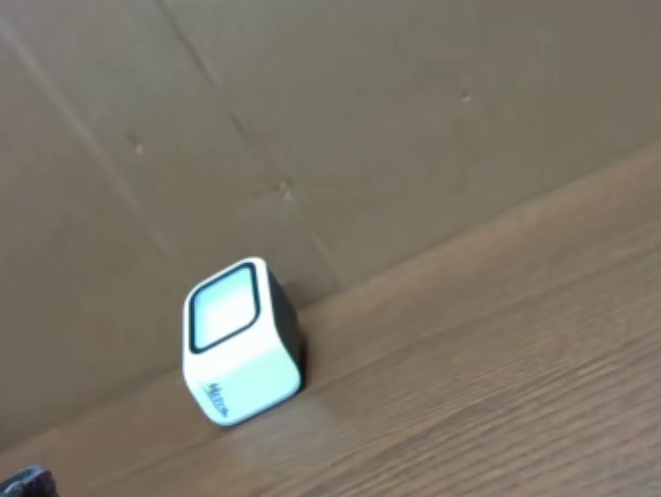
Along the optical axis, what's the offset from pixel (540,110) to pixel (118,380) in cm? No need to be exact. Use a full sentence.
Pixel (118,380) is more remote from the camera than pixel (540,110) by 19 cm.

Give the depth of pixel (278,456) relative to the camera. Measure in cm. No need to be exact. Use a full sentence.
Pixel (278,456) is at a depth of 47 cm.

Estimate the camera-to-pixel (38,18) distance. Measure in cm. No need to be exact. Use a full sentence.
Measured from the camera, pixel (38,18) is 60 cm away.

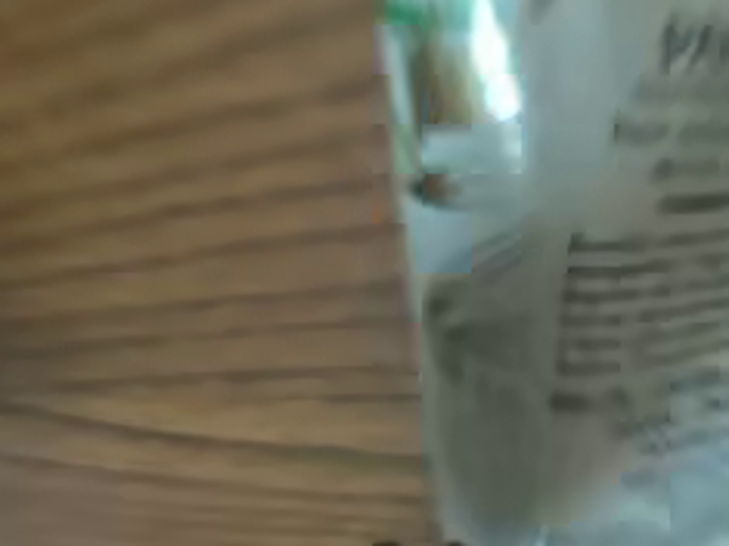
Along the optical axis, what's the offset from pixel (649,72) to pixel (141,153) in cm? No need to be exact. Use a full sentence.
Pixel (141,153) is more remote from the camera than pixel (649,72) by 4 cm.

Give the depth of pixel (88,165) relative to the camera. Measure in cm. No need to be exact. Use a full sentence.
Pixel (88,165) is at a depth of 17 cm.

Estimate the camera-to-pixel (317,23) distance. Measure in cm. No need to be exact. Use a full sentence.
Measured from the camera, pixel (317,23) is 14 cm away.

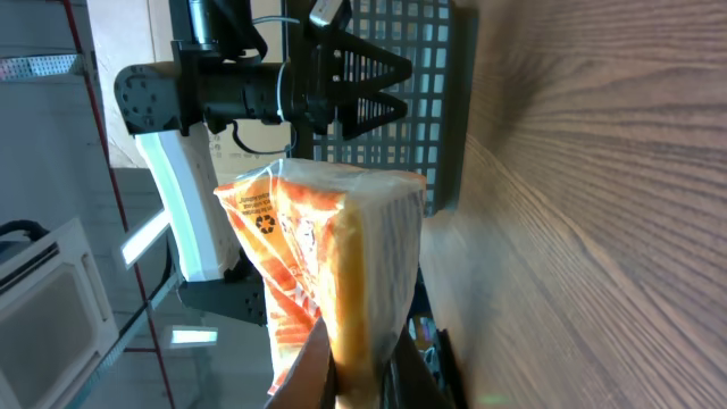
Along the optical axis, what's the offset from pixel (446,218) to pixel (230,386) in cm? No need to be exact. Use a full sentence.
Pixel (230,386) is more remote from the camera than pixel (446,218) by 377 cm.

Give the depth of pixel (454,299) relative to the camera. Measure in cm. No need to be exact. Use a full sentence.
Pixel (454,299) is at a depth of 59 cm.

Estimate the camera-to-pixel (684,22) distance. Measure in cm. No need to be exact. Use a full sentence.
Measured from the camera, pixel (684,22) is 20 cm away.

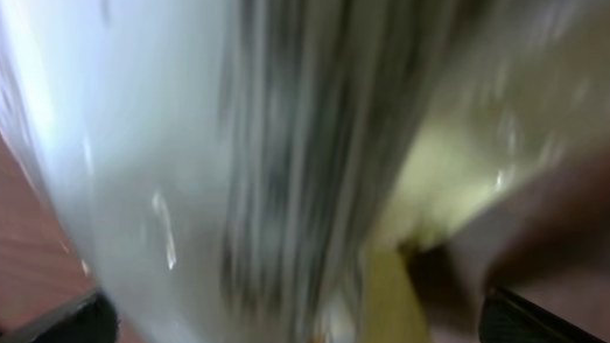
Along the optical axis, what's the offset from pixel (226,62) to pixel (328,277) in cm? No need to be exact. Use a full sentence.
Pixel (328,277) is more remote from the camera than pixel (226,62) by 3 cm.

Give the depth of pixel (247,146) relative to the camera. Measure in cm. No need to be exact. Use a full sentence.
Pixel (247,146) is at a depth of 9 cm.

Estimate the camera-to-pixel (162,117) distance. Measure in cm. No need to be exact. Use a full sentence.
Measured from the camera, pixel (162,117) is 9 cm away.

